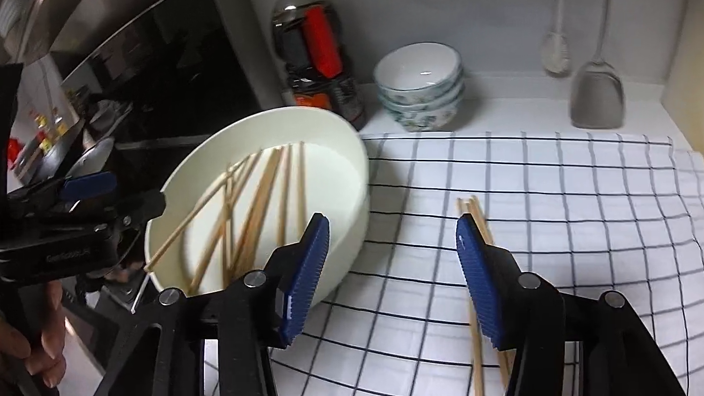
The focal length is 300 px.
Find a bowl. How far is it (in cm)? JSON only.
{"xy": [413, 74], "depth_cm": 40.2}
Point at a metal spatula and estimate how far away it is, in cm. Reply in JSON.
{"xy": [598, 92], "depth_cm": 33.5}
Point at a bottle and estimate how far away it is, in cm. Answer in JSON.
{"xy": [305, 21], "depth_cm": 34.2}
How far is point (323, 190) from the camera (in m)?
0.350
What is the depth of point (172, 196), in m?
0.327
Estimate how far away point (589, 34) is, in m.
0.359
